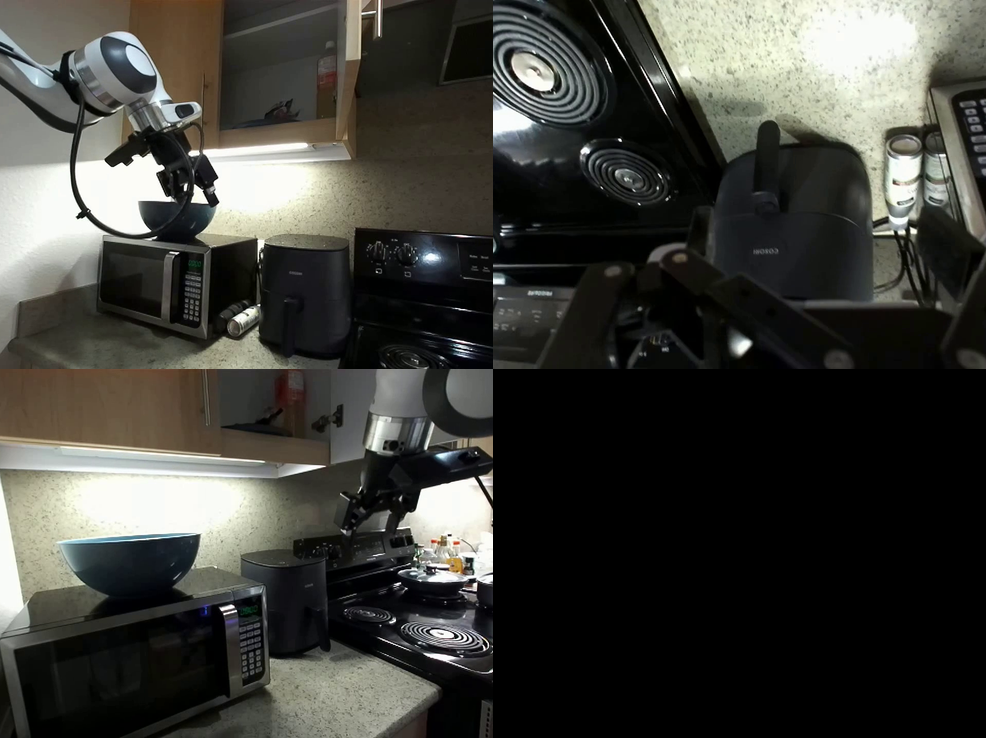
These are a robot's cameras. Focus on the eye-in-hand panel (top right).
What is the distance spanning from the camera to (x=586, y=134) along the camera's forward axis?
617mm

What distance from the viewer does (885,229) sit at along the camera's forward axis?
0.695m

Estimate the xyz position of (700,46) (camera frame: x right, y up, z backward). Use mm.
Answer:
(-56, 195, -530)

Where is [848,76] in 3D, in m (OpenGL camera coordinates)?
(0.151, 0.150, -0.521)

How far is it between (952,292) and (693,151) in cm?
50.7

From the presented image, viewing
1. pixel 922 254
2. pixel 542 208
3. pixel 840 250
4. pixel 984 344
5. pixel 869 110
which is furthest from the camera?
pixel 542 208

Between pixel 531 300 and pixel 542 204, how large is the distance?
193mm

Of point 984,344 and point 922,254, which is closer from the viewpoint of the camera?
point 984,344

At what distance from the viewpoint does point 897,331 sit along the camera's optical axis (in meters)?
0.087

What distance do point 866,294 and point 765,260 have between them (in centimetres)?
12.9

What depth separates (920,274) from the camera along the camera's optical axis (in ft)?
2.025

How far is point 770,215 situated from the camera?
505 millimetres

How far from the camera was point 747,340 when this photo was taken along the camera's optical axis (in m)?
0.083

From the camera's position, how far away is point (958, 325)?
0.256 feet

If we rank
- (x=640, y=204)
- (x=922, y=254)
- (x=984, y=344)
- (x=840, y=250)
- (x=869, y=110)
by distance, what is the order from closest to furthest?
(x=984, y=344) < (x=922, y=254) < (x=840, y=250) < (x=869, y=110) < (x=640, y=204)

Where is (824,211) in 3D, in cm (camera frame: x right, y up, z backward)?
(11.3, -3.5, -49.5)

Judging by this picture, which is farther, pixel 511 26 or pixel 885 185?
pixel 885 185

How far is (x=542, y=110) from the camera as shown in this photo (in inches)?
23.37

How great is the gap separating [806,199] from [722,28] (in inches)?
10.08

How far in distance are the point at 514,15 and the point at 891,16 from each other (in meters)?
0.469

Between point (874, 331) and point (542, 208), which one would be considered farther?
point (542, 208)

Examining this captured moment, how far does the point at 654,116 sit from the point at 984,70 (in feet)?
1.485

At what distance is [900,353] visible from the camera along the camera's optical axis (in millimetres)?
81
